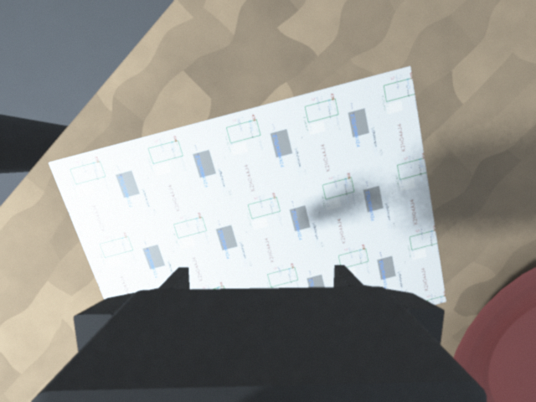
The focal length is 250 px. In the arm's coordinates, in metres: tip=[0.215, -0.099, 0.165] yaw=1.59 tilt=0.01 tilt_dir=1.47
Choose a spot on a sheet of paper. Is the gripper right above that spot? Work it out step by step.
Sheet of paper: pixel (265, 197)
Going straight down, the gripper lands at: (260, 237)
Offset right in the picture ≈ 0.005 m
Offset up in the picture ≈ 0.035 m
Picture right, in the arm's axes = (cos(yaw), sin(yaw)) = (cos(1.59), sin(1.59)) = (-0.019, 1.000)
Picture up, in the arm's axes = (-sin(yaw), cos(yaw)) = (-1.000, -0.019)
Move = offset right × picture right + offset up × picture up = 0.005 × (-0.019, 1.000) + 0.035 × (-1.000, -0.019) = (-0.035, 0.004) m
Target = tip + move = (0.215, -0.099) + (-0.035, 0.004) = (0.180, -0.095) m
Length of the move = √((-0.035)² + 0.004²) = 0.035 m
Lined up (within 0.02 m)? 0.035 ≥ 0.02, so no
